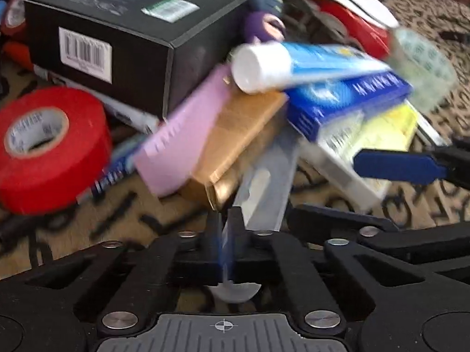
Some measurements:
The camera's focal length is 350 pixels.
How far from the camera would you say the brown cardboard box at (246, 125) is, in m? 0.180
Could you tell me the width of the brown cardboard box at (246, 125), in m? 0.029
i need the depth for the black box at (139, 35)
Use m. 0.138
